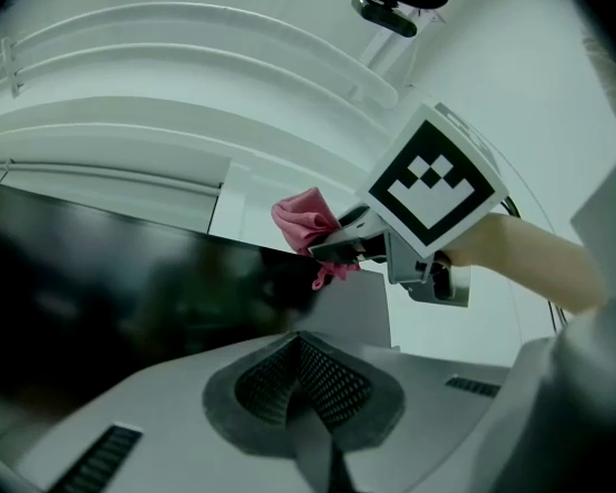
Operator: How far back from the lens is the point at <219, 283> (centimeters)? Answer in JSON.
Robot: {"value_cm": 14.1}
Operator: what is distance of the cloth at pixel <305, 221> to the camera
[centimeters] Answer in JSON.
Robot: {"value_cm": 18.1}
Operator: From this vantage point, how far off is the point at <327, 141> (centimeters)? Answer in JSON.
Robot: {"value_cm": 94.6}
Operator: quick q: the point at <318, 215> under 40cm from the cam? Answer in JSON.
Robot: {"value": true}
